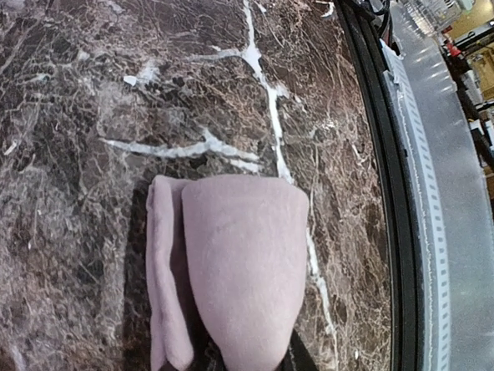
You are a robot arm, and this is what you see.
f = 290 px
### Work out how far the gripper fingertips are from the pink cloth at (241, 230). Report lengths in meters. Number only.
0.044

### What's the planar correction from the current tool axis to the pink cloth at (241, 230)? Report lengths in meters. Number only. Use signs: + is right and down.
[-0.004, -0.043]

